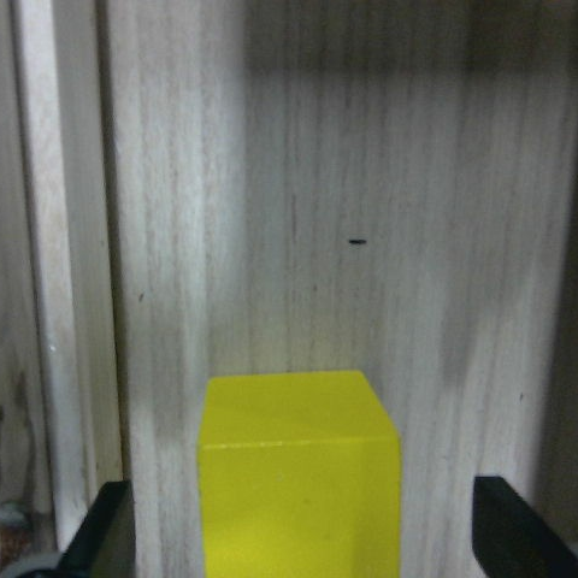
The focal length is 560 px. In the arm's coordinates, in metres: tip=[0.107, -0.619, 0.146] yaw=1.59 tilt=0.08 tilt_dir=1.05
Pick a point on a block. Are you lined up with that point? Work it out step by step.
Block: pixel (300, 476)
Going straight down, the gripper lands at: (299, 491)
Gap right in the picture ~ -0.003 m
Gap up in the picture ~ 0.017 m
Picture right, in the arm's axes = (cos(yaw), sin(yaw)) = (cos(1.59), sin(1.59)) = (-0.019, 1.000)
Picture up, in the arm's axes = (-sin(yaw), cos(yaw)) = (-1.000, -0.019)
Move = gap right * picture right + gap up * picture up = -0.003 * (-0.019, 1.000) + 0.017 * (-1.000, -0.019) = (-0.017, -0.003) m
Target = tip + move = (0.107, -0.619) + (-0.017, -0.003) = (0.090, -0.622) m
Length of the move = sqrt((-0.017)**2 + (-0.003)**2) = 0.017 m
Lined up (within 0.02 m)? 0.017 < 0.02, so yes
